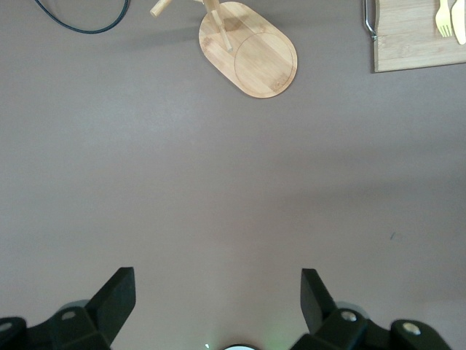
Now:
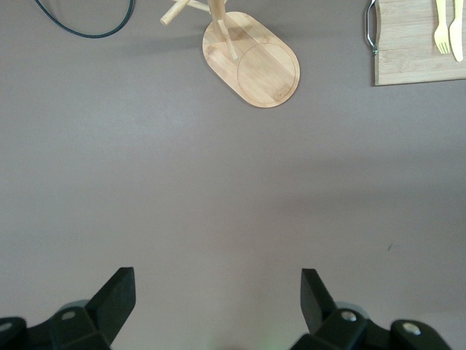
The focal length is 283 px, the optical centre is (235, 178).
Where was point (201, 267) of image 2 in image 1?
[203, 258]
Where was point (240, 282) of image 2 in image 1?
[243, 272]
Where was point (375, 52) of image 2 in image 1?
[374, 37]
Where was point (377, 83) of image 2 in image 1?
[377, 70]
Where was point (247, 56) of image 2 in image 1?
[243, 46]
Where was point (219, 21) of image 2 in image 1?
[213, 12]
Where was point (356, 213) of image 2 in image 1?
[357, 202]
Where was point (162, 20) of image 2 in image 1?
[152, 11]
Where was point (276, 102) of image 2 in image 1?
[274, 92]
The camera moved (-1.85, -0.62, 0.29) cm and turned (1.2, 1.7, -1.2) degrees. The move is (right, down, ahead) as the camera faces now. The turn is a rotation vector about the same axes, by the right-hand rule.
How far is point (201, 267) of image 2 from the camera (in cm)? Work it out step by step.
Same point in image 1: (203, 258)
Lens distortion: small
Corrected for the turn = (203, 258) rotated by (-1.2, -1.7, 1.2) degrees = (192, 264)
Disparity in x = 192 - 201 = -9 px, too small to triangulate
Depth ≈ 65.2 cm
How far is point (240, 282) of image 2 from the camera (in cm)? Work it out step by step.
Same point in image 1: (243, 272)
Lens distortion: small
Corrected for the turn = (243, 272) rotated by (-1.2, -1.7, 1.2) degrees = (233, 279)
Disparity in x = 233 - 240 = -7 px, too small to triangulate
Depth ≈ 65.7 cm
